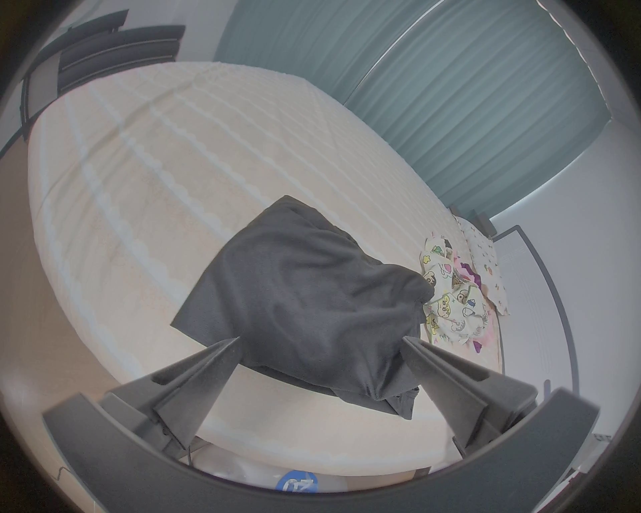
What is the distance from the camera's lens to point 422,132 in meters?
1.072

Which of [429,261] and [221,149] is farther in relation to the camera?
[429,261]

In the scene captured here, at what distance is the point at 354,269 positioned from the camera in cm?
20.8

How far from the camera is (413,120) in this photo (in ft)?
3.403

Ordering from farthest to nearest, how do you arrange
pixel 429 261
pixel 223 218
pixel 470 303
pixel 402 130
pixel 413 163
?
pixel 413 163 → pixel 402 130 → pixel 429 261 → pixel 470 303 → pixel 223 218

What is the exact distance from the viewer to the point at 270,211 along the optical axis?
0.190 meters

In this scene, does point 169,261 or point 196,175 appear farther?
point 196,175

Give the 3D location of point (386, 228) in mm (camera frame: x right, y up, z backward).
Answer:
(151, 64, -371)

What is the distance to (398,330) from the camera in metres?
0.215

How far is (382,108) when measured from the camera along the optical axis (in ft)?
3.511

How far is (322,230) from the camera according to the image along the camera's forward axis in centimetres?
20.3

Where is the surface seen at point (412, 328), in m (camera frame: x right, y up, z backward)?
(0.144, -0.110, -0.235)

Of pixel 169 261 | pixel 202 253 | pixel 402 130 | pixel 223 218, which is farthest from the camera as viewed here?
pixel 402 130

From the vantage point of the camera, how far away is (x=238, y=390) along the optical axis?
114 mm

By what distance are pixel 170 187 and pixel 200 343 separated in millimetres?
171

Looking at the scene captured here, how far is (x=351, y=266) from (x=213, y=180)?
20.5 cm

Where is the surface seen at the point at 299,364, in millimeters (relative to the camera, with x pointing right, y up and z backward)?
(-17, -97, -141)

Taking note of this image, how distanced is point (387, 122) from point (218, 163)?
150.2 cm

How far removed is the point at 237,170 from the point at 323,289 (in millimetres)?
201

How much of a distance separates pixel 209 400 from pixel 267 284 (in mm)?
111

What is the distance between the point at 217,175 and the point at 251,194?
0.176 feet

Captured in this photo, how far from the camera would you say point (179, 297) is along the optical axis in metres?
0.121

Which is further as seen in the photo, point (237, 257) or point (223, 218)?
point (223, 218)
